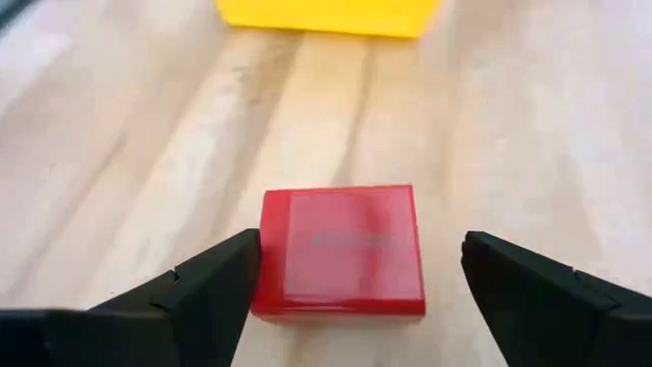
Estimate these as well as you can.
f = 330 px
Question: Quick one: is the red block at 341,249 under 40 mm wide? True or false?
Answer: false

